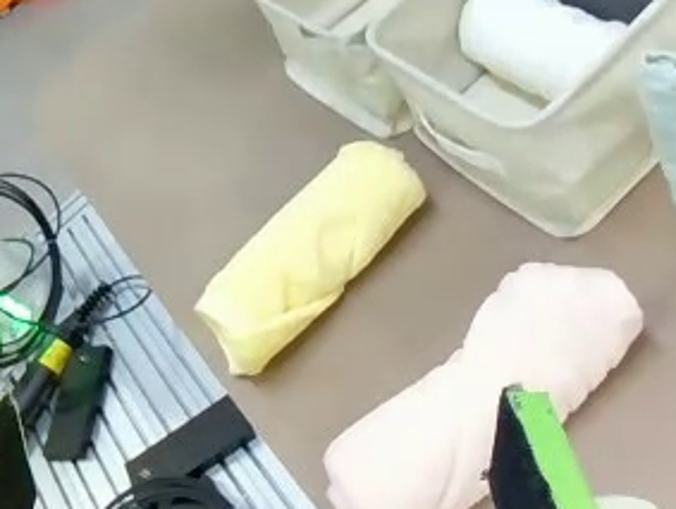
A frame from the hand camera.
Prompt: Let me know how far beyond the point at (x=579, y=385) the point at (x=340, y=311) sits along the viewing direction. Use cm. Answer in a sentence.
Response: The gap is 17.2 cm.

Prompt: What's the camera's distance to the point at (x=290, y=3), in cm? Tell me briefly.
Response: Depth: 92.8 cm.

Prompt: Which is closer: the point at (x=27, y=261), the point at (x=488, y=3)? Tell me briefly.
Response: Closer: the point at (x=488, y=3)

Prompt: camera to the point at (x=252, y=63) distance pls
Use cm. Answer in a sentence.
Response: The depth is 100.9 cm.

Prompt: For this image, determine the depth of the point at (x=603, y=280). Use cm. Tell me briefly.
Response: Close to 57.5 cm.

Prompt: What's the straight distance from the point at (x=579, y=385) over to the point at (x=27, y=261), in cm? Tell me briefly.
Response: approx 83.9 cm

